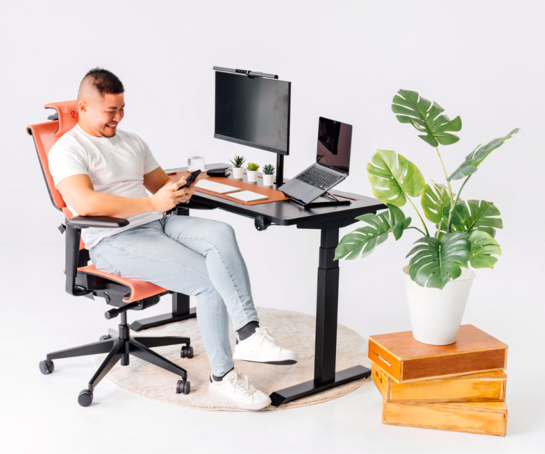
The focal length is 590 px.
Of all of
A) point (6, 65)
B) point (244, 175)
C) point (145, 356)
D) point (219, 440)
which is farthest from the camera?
point (6, 65)

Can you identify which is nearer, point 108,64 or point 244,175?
point 244,175

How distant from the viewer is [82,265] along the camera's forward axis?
258 cm

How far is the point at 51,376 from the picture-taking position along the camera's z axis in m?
2.61

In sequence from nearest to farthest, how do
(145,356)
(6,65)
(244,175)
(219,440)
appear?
1. (219,440)
2. (145,356)
3. (244,175)
4. (6,65)

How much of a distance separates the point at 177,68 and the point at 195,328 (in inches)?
91.4

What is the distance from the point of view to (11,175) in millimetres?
4680

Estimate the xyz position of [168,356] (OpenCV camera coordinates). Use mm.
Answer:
(-494, 615, 2811)

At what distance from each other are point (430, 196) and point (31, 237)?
11.0 ft

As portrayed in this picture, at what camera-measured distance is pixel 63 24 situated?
441cm

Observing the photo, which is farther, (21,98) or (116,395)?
(21,98)

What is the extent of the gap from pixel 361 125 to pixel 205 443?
3143 millimetres

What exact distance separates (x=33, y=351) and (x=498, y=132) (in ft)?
12.2

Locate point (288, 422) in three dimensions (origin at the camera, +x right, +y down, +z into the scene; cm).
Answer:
(6, 76, 229)

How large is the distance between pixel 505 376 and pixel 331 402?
27.0 inches

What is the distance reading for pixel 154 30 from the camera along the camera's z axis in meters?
4.50

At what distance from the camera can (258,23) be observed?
14.8 feet

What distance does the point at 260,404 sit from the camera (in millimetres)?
2340

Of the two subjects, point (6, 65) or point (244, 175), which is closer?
point (244, 175)

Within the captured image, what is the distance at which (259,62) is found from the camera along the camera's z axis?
460cm

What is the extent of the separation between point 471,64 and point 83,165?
3.34m

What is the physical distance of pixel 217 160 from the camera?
4809mm

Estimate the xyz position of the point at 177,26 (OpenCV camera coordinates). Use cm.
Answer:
(-72, -153, 451)
